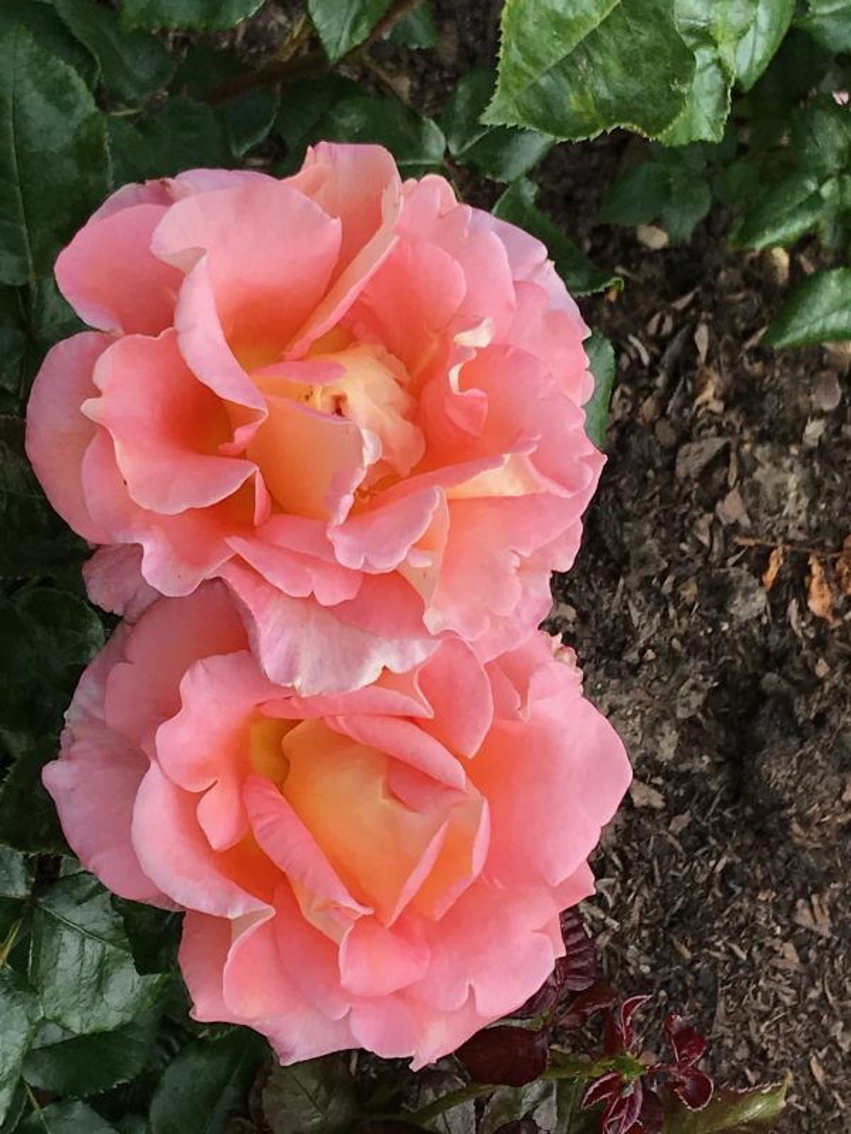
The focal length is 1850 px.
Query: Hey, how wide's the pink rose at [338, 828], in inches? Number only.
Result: 3.9
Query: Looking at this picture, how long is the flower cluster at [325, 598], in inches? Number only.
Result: 6.1
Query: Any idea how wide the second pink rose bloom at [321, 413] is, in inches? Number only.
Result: 3.9
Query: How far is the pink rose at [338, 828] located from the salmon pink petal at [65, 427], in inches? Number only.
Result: 3.4
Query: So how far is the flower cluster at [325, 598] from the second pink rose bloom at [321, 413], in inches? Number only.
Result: 1.2
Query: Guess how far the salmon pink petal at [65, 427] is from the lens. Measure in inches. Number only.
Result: 12.8
